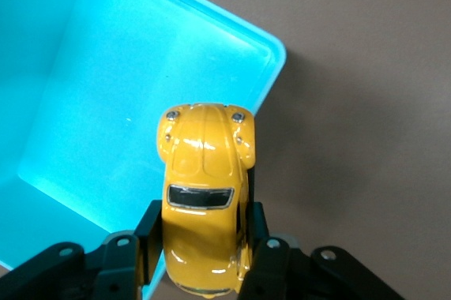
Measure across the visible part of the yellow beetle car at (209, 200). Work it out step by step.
Physical size: about 4.0 cm
Edges: (163, 200), (248, 200)
Size in the image = 248 - 163 = 85 px
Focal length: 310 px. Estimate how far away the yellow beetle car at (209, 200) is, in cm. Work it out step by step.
Distance from the camera = focal length * physical size / size in the image = 310 * 4.0 / 85 = 14.6 cm
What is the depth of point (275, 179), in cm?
34.5
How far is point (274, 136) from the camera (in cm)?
33.6
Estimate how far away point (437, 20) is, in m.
0.29
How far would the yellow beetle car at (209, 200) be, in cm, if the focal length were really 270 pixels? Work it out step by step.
Distance from the camera = focal length * physical size / size in the image = 270 * 4.0 / 85 = 12.7 cm
